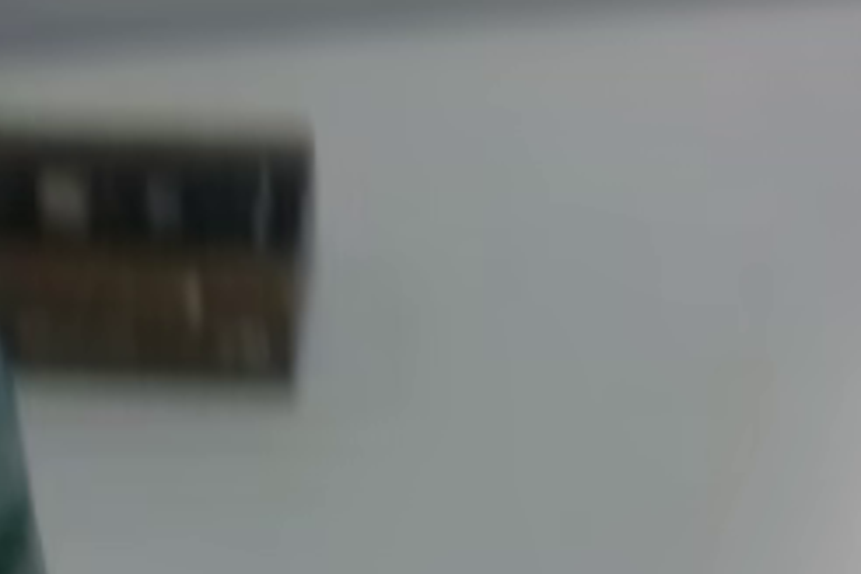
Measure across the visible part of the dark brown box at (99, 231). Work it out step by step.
True size ≈ 6.7 cm
Endpoints: (94, 376), (103, 131)
Size in pixels = √((103 - 94)² + (376 - 131)²) = 245 px
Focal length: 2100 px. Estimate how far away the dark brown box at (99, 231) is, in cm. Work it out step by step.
Depth = focal length × true size / size in pixels = 2100 × 6.7 / 245 = 57.4 cm
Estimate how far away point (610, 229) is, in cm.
60.1
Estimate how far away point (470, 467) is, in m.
0.540
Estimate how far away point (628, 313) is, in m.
0.577
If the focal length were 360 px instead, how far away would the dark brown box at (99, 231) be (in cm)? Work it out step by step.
Depth = focal length × true size / size in pixels = 360 × 6.7 / 245 = 9.8 cm
